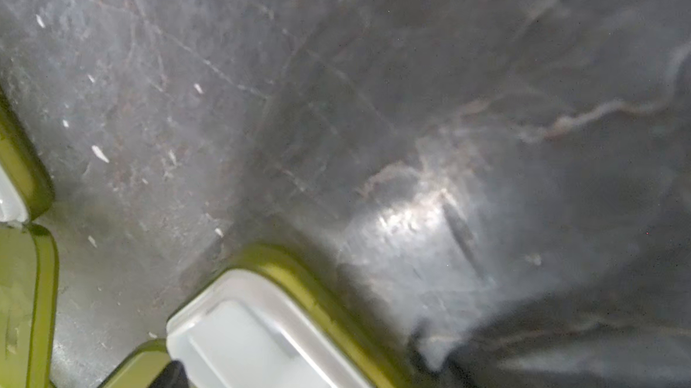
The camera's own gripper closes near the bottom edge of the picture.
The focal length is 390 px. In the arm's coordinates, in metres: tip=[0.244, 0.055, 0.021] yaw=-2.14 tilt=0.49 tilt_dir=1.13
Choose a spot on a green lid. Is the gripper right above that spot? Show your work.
Green lid: at (7, 265)
Spot straight below the gripper: (321, 377)
Gap right in the picture ≈ -0.141 m
Gap up in the picture ≈ -0.025 m, after correcting for the viewing angle (in raw pixels, the point is above the landing spot)
Picture right, in the arm's axes = (cos(yaw), sin(yaw)) = (cos(-2.14), sin(-2.14)) = (-0.539, -0.842)
Picture up, in the arm's axes = (-sin(yaw), cos(yaw)) = (0.842, -0.539)
Move = gap right * picture right + gap up * picture up = -0.141 * (-0.539, -0.842) + (-0.025) * (0.842, -0.539) = (0.055, 0.132) m
Goal = tip + move = (0.244, 0.055) + (0.055, 0.132) = (0.299, 0.187) m
Distance to move = sqrt(0.055^2 + 0.132^2) = 0.143 m
Lined up (within 0.02 m)? 0.143 >= 0.02, so no
